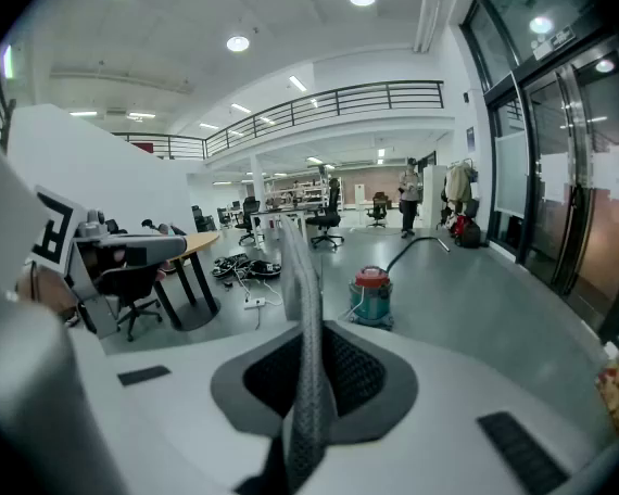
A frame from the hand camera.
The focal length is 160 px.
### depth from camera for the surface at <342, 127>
338.1 cm

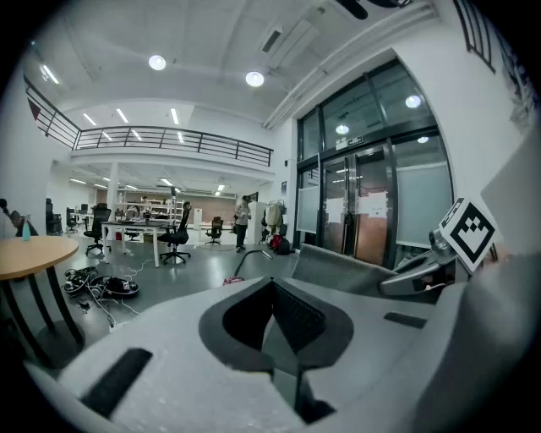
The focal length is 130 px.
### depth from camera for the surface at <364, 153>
204.7 cm

